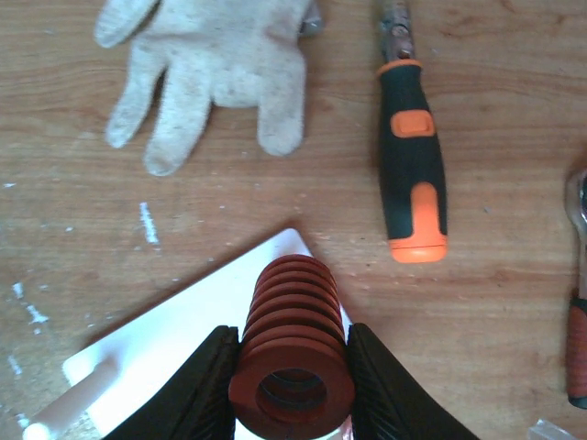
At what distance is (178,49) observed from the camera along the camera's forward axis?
0.202m

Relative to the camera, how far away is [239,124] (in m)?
0.228

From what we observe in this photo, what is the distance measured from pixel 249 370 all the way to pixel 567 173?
10.10 inches

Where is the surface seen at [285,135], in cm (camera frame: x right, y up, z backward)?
(-0.3, 5.0, -21.7)

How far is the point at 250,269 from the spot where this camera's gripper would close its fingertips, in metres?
0.120

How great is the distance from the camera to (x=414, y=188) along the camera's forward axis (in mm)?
195

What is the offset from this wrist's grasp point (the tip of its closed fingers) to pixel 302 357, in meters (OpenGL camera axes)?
(0.002, 0.002, 0.016)

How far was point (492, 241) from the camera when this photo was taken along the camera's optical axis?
0.232 meters

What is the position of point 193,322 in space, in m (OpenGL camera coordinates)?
(-0.057, -0.061, -0.209)

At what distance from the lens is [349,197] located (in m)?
0.230

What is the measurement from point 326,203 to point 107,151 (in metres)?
0.144

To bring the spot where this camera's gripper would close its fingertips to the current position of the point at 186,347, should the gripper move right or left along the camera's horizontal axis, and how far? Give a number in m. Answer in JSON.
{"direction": "left", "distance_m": 0.062}

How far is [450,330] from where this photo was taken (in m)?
0.230

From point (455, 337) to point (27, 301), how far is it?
0.273m

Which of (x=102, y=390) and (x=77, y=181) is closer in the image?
(x=102, y=390)

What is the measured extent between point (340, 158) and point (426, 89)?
0.242 ft

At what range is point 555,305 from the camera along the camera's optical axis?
23.2cm

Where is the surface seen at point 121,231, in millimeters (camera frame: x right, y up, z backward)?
(-107, -8, -224)

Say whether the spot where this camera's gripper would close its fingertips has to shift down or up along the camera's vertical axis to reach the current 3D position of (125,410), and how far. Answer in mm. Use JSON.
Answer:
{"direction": "down", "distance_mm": 79}

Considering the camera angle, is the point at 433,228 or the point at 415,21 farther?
the point at 415,21

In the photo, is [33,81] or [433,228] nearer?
[433,228]

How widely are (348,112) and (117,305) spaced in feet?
0.631

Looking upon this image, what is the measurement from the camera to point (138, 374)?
0.207 metres

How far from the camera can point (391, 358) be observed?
0.232ft

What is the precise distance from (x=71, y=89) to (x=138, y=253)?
0.113 metres
